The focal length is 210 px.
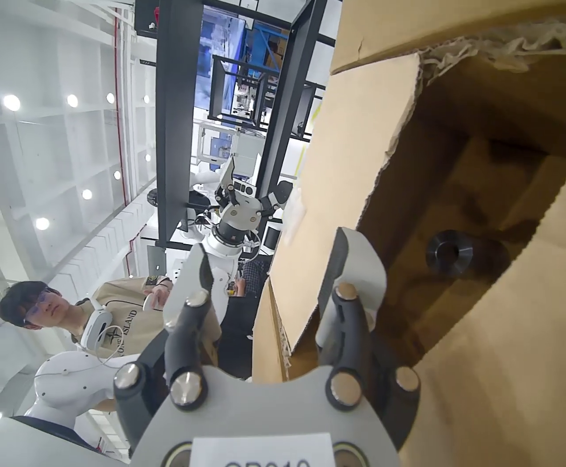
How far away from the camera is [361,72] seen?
0.431ft

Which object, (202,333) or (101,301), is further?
(101,301)

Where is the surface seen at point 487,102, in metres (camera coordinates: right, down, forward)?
(0.120, -0.072, 0.110)

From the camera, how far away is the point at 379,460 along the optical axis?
4.4 centimetres

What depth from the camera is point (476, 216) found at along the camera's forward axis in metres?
0.186

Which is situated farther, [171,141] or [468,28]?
[171,141]

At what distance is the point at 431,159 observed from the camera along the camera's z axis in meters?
0.211

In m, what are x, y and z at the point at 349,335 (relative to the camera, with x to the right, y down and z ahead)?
(0.023, 0.034, 0.067)

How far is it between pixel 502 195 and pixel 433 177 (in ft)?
0.197

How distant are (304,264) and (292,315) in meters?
0.051

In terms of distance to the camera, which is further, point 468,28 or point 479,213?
point 479,213

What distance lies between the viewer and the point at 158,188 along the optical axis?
630 mm

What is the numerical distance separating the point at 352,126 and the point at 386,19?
58 mm

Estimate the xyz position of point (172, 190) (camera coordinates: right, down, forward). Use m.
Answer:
(-0.353, -0.125, 0.700)

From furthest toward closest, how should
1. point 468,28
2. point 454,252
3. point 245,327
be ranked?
point 245,327, point 454,252, point 468,28

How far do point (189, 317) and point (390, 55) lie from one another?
156 mm

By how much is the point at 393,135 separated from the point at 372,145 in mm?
15

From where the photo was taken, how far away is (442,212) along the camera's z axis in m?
0.210

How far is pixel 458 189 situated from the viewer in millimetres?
201

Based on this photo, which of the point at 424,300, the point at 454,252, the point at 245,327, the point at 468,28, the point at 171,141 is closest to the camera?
the point at 468,28

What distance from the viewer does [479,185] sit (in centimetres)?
18.7

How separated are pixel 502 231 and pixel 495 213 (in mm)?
17

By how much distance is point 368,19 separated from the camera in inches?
4.81
